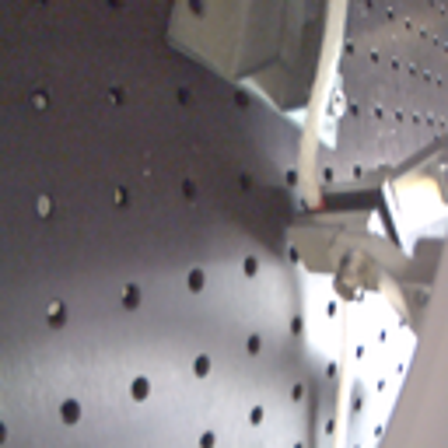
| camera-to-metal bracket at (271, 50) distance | 11.3 centimetres. |
